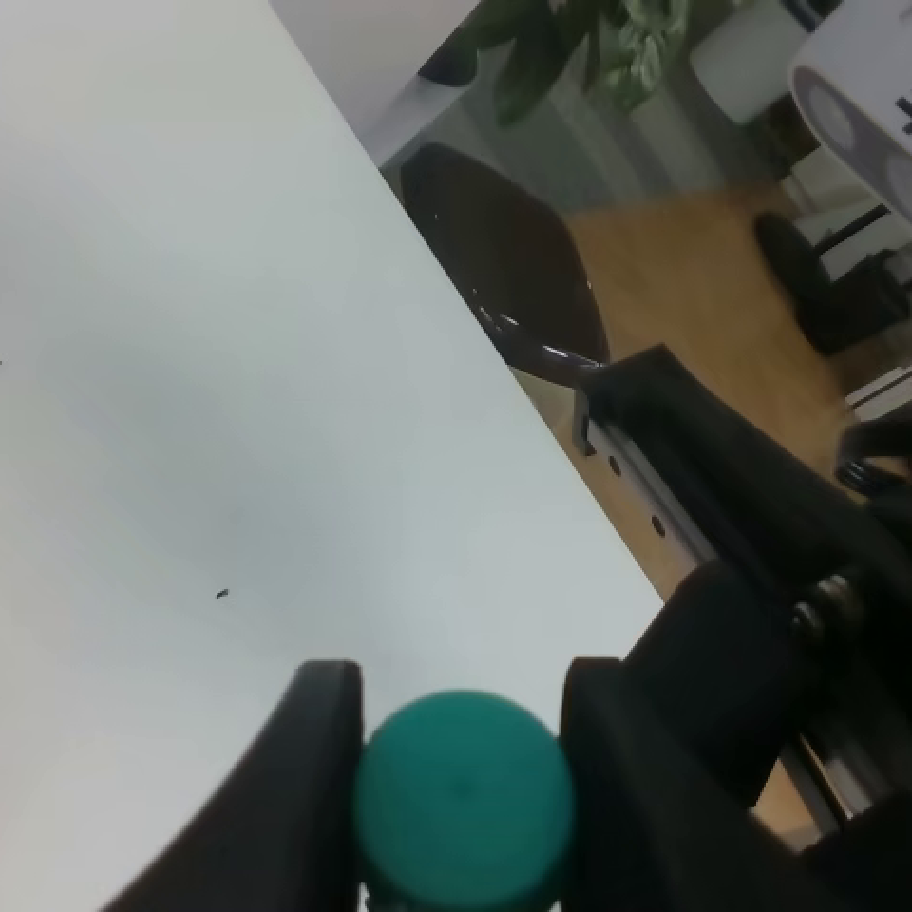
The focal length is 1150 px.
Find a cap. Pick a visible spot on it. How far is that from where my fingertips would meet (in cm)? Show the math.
Where the fingertips would meet: at (461, 742), depth ≈ 12.4 cm
Cap: at (464, 802), depth ≈ 10.4 cm
Forward = object depth - fingertip depth = 10.4 - 12.4 = -2.0 cm
Right of the fingertips ≈ 0.0 cm
Down from the fingertips ≈ 0.1 cm
Straight-line distance = √(forward² + right² + down²) = √((-2.0)² + 0.0² + 0.1²) = 2.0 cm
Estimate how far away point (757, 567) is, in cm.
18.3
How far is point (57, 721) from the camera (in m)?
0.307
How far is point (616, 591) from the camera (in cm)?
51.6
